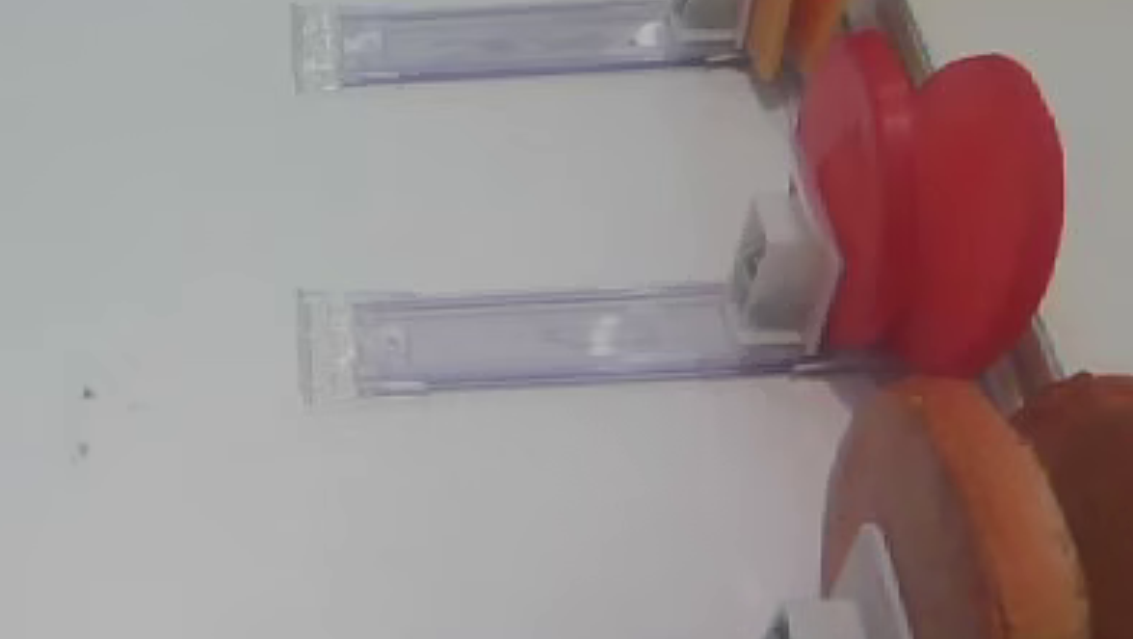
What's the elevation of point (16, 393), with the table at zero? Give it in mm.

0 millimetres

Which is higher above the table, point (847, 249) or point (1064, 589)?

point (1064, 589)

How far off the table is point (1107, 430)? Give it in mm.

85 millimetres

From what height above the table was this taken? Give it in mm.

317 millimetres

